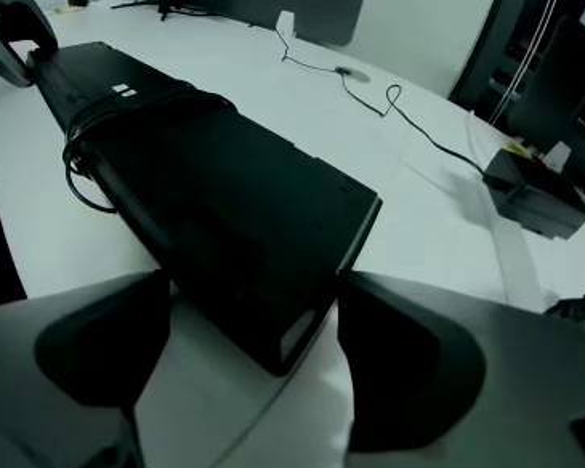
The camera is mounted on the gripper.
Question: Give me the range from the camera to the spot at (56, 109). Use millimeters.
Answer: 118 millimeters or so.

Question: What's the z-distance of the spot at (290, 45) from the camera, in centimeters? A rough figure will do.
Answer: The depth is 40 centimeters.

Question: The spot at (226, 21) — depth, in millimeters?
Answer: Somewhere near 444 millimeters.

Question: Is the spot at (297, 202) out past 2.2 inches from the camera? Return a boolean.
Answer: true

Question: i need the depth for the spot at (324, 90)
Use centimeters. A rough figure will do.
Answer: Depth: 30 centimeters.

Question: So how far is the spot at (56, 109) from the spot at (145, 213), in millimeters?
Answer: I get 136 millimeters.

